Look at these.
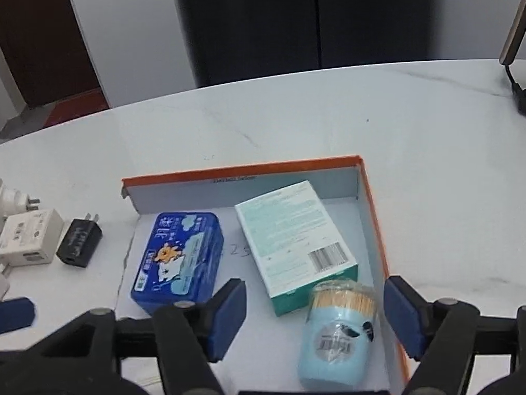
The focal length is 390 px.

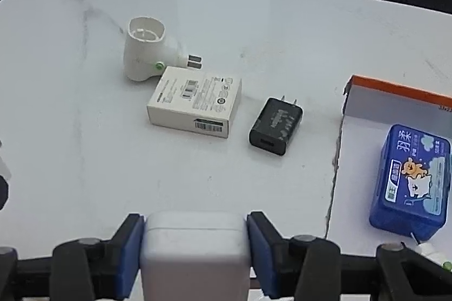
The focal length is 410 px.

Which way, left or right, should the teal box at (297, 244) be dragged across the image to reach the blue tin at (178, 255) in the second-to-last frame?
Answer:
left
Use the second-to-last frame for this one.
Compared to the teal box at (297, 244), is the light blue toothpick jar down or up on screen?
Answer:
down
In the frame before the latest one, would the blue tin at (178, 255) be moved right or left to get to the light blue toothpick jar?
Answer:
right
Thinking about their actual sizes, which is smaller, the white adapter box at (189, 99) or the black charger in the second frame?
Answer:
the black charger
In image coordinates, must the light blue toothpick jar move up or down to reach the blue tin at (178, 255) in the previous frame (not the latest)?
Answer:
up
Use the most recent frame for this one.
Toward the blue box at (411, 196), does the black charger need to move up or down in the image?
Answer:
down
